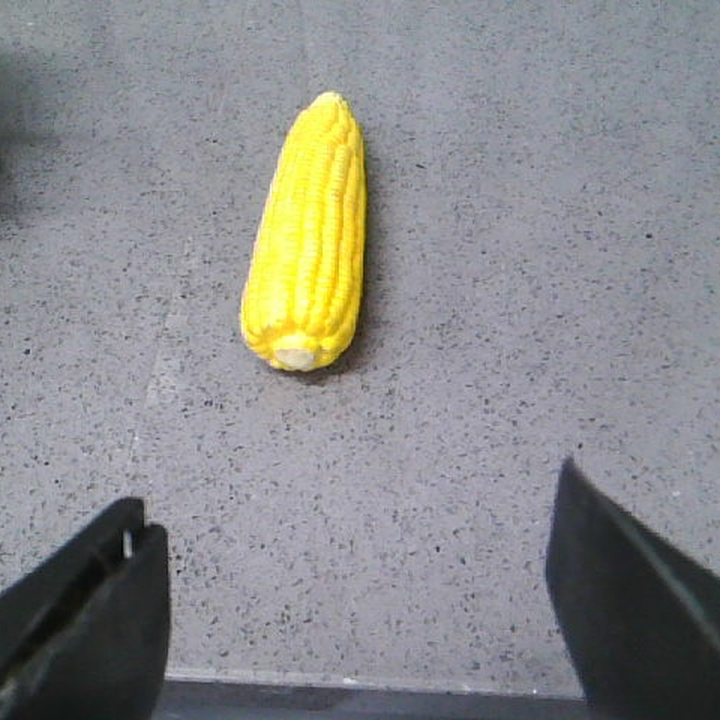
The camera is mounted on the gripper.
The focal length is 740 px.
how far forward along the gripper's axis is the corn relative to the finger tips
The corn: 22.1 cm.
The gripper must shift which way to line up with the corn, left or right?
Left, that's it.
